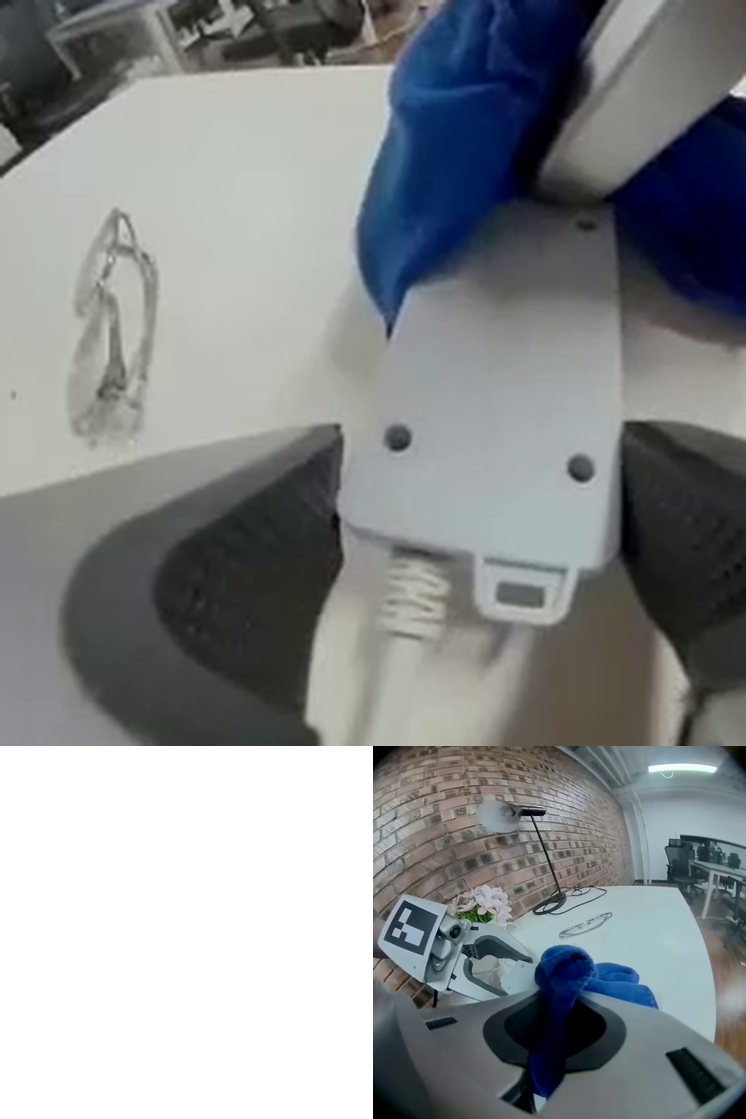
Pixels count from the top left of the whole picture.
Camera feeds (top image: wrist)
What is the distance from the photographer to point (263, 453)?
0.299 ft

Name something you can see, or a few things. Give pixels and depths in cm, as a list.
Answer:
- strip (501,351): 10.1 cm

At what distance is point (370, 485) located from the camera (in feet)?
0.32

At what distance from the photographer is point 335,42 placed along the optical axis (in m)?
1.56

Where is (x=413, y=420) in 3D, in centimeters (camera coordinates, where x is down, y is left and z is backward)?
(1.0, -0.8, -10.1)

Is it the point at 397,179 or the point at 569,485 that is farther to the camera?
the point at 397,179

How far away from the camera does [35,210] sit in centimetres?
33.8

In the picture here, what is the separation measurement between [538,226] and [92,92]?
2.77 metres

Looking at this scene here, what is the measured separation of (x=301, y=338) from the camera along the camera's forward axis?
182mm

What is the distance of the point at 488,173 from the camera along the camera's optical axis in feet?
0.34

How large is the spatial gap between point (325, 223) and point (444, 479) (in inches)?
6.08

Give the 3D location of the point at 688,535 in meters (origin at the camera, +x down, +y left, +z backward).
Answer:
(0.030, -0.048, -0.069)

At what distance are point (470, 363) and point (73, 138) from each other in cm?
51.7

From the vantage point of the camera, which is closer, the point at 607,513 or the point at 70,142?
the point at 607,513

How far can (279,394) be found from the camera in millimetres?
170

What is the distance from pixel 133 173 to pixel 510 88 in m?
0.32

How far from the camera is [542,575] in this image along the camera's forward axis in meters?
0.09

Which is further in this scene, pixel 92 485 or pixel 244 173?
pixel 244 173
